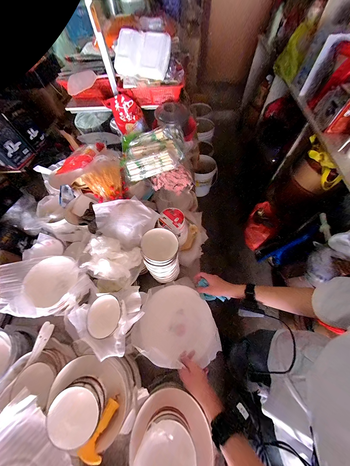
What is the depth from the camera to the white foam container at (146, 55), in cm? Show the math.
Edge pixels: (114, 51), (170, 58)
Physical span parallel to the image plane ≈ 25.6 cm
Span in pixels = √((170 − 114)² + (58 − 51)²) = 56 px
Focal length ≈ 170 px
Distance from the camera = focal length × physical span ÷ span in pixels = 170 × 25.6 ÷ 56 = 77.7 cm
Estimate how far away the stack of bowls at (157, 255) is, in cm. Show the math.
Edge pixels: (160, 228), (160, 283)
Physical span parallel to the image plane ≈ 19.4 cm
Span in pixels = 283 − 228 = 55 px
Distance from the camera = focal length × physical span ÷ span in pixels = 170 × 19.4 ÷ 55 = 60.0 cm
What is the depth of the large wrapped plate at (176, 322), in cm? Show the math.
Edge pixels: (131, 333), (218, 332)
Physical span parallel to the image plane ≈ 31.3 cm
Span in pixels = √((218 − 131)² + (333 − 332)²) = 87 px
Distance from the camera = focal length × physical span ÷ span in pixels = 170 × 31.3 ÷ 87 = 61.2 cm
